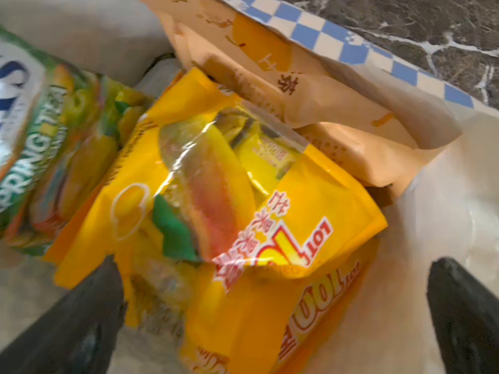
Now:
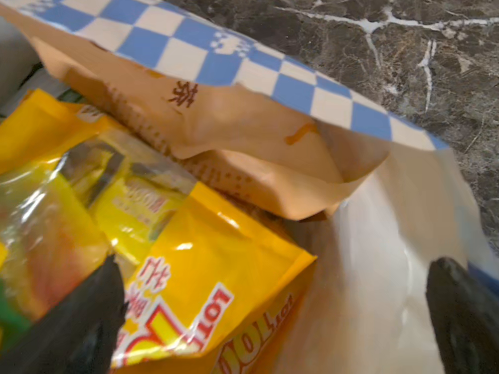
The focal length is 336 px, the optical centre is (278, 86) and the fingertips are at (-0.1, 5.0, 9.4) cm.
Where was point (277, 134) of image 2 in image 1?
[365, 118]
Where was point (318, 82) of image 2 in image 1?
[414, 71]
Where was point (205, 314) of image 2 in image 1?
[313, 238]
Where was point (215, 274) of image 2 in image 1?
[321, 210]
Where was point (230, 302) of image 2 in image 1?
[330, 233]
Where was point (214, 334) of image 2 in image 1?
[317, 256]
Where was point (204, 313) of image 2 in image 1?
[313, 237]
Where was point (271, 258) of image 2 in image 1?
[360, 209]
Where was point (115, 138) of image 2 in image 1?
[247, 107]
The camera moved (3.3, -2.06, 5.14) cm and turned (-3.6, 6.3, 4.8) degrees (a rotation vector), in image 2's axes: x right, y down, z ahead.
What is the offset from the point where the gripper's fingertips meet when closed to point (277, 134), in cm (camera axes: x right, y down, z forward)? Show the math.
Match in image 1: (365, 118)
Lens distortion: small
Corrected for the turn = (365, 118) rotated by (3.6, -6.3, -4.8) degrees = (328, 91)
Parallax in x = 328 − 277 = 51 px
Pixels from centre = 328 − 278 = 50 px
Depth = (focal length × move right − pixels from centre × move ahead) ÷ parallax = (336 × 3.3 − 50 × 5.14) ÷ 51 = (1108.8 − 257) ÷ 51 = 851.8 ÷ 51 = 16.7 cm
Right of the camera ≈ 0.0 cm
Down from the camera ≈ 2.2 cm
Offset = (right, down, depth) − fingertips = (0.0, 2.2, 16.7) − (-0.1, 5.0, 9.4) = (0.1, -2.8, 7.3) cm
Between the fingers? no
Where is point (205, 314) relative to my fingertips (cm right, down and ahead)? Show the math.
Match in image 1: (313, 238)
Lens distortion: small
Corrected for the turn = (313, 238) rotated by (3.6, -6.3, -4.8) degrees = (287, 210)
Parallax in y = 210 − 314 = -104 px
Pixels from centre = 210 − 86 = 124 px
Depth = (focal length × move down − pixels from centre × move ahead) ÷ parallax = (336 × (-2.06) − 124 × 5.14) ÷ (-104) = (-692.16 − 637.36) ÷ (-104) = -1329.52 ÷ (-104) = 12.8 cm
Right of the camera ≈ -2.8 cm
Down from the camera ≈ 8.2 cm
Offset = (right, down, depth) − fingertips = (-2.8, 8.2, 12.8) − (-0.1, 5.0, 9.4) = (-2.7, 3.2, 3.4) cm
Between the fingers? no
